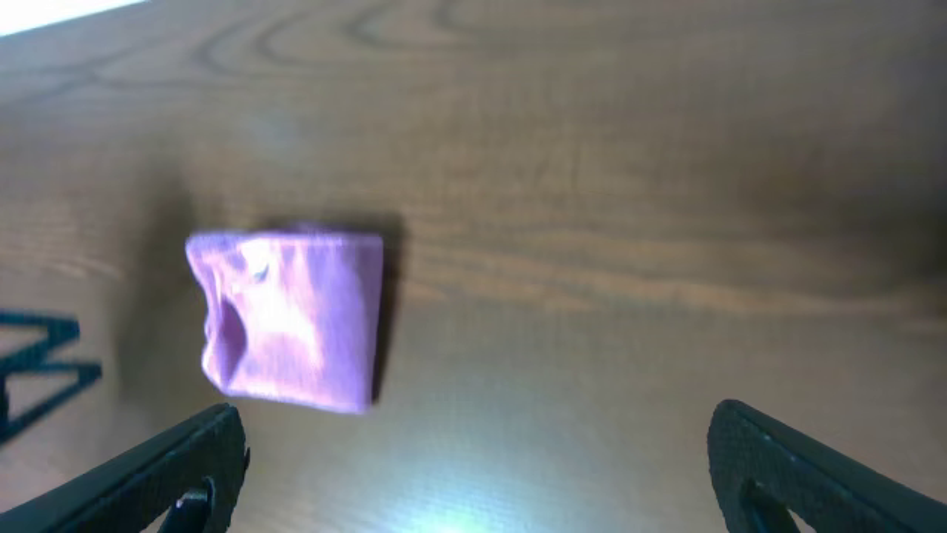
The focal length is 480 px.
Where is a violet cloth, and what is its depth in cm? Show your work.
Location: (290, 282)
Edges: (272, 398), (287, 232)
Size in pixels = √((287 - 272)² + (398 - 232)²) = 167 px
True size ≈ 11.5 cm
Depth = focal length · true size / size in pixels = 480 · 11.5 / 167 = 33.1 cm
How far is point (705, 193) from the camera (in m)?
0.290
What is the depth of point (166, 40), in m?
0.539
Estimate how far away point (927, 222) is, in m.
0.246
